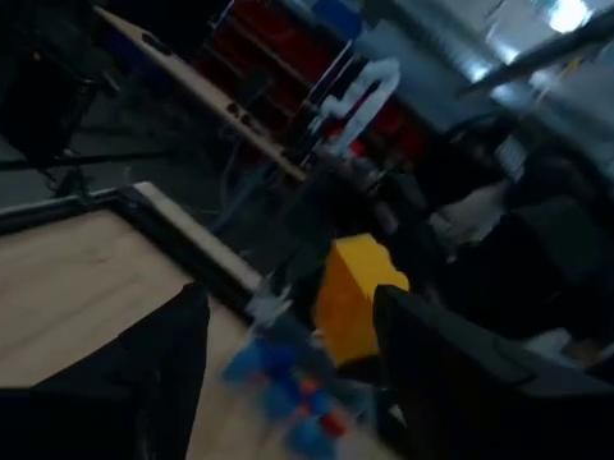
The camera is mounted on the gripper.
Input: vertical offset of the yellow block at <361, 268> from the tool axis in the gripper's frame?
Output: It's 0.8in down.
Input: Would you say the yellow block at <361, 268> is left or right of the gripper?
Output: Right, no doubt.
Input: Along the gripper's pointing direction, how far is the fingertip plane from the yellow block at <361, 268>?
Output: 2.6in ahead.
